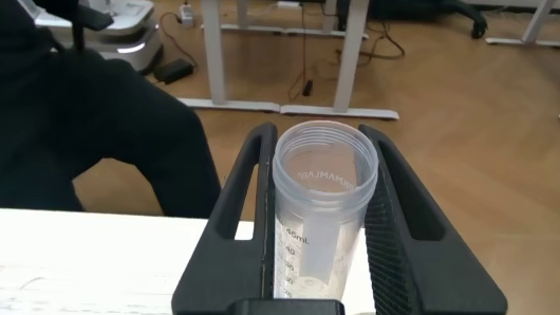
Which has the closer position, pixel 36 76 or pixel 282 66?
pixel 36 76

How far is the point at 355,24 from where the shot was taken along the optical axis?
54.36 inches

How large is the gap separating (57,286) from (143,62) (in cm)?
179.0

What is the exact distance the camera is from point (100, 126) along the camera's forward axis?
2.509ft

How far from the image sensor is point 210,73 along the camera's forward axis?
157.2 cm

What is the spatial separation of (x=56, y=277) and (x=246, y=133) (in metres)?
1.298

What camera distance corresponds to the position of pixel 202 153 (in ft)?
2.895

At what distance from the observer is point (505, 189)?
4.539 ft

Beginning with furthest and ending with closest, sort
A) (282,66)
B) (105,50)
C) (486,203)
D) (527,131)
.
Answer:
(282,66), (105,50), (527,131), (486,203)

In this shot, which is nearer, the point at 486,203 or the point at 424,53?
the point at 486,203

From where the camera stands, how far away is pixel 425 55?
7.296ft

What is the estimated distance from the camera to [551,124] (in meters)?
1.718

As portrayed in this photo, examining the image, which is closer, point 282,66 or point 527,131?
point 527,131

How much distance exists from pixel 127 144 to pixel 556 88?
2362 mm

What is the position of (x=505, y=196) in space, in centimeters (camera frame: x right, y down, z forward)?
(91.8, 15.7, 135.9)

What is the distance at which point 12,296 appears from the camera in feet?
1.014

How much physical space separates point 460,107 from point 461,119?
0.406ft

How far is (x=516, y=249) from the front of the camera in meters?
1.178

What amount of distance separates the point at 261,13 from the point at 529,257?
93.39 inches

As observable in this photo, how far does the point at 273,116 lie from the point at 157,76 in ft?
2.286

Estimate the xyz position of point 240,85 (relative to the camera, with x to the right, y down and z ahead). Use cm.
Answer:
(-21.9, -40.4, 191.5)

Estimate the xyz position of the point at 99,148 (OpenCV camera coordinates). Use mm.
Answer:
(-410, -21, 790)

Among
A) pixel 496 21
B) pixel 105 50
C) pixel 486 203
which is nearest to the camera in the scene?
pixel 486 203
